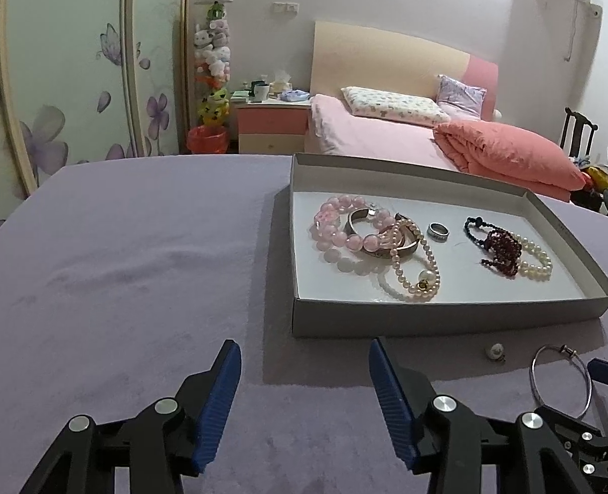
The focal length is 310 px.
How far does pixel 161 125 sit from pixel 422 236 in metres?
1.755

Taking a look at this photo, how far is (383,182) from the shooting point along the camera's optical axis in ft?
1.079

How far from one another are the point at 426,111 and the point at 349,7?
906 mm

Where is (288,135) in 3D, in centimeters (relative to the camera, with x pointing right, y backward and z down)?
(-9.9, -185.5, -70.2)

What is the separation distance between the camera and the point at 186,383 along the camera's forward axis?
0.085 meters

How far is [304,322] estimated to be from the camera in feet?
0.552

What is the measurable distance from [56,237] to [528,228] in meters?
0.532

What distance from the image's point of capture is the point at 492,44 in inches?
66.96

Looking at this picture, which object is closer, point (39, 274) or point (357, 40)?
point (39, 274)

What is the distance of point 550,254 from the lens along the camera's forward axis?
27.8 centimetres

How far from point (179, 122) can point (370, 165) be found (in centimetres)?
196.2

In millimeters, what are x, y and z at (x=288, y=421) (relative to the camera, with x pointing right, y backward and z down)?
(-8, -138, 87)

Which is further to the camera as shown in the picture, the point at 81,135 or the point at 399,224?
the point at 81,135

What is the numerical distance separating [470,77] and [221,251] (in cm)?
244.9

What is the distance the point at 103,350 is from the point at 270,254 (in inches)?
5.54

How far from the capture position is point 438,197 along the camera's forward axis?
13.09 inches

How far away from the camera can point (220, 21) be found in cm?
149.0

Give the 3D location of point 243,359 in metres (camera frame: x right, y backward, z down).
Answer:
(-0.034, -0.164, 0.063)

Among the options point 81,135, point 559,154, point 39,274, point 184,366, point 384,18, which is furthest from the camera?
point 384,18

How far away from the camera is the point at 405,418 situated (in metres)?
0.072

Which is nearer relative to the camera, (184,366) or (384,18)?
(184,366)

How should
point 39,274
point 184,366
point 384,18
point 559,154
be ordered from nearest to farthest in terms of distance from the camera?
1. point 184,366
2. point 39,274
3. point 559,154
4. point 384,18

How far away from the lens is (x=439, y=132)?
1.438 m
